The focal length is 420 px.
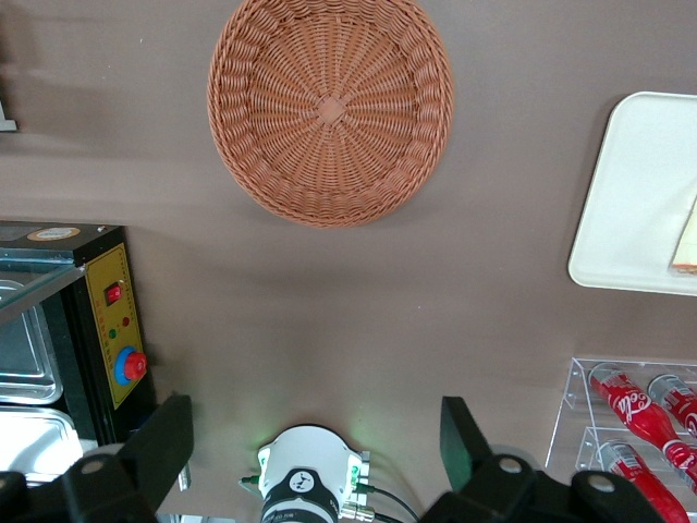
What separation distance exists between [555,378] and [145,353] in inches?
27.14

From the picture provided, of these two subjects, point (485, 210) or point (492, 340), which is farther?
point (492, 340)

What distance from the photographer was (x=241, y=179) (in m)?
0.54

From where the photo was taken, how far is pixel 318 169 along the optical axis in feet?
1.89

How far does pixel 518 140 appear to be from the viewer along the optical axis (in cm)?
56.1

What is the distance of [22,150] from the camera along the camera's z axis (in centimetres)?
60.1

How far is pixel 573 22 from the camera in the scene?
0.51m

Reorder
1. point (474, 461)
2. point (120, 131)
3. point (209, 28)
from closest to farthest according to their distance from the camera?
point (474, 461) → point (209, 28) → point (120, 131)

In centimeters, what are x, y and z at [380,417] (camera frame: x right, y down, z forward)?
(5.1, 26.4, 74.0)

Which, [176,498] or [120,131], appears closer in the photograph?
[120,131]

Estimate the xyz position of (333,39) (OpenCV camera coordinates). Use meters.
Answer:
(-0.022, -0.281, 0.519)

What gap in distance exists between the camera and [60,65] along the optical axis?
1.829ft

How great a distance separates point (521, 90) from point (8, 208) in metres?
0.75

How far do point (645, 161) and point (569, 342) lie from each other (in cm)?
28.6

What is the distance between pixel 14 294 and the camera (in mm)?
442

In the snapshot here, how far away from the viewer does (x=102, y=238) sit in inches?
22.83

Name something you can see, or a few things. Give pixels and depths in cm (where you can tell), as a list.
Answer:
- basket [329, 109]: 54.7 cm
- sandwich [686, 233]
- tray [637, 196]: 57.7 cm

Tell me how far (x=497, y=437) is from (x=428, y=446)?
0.12 metres
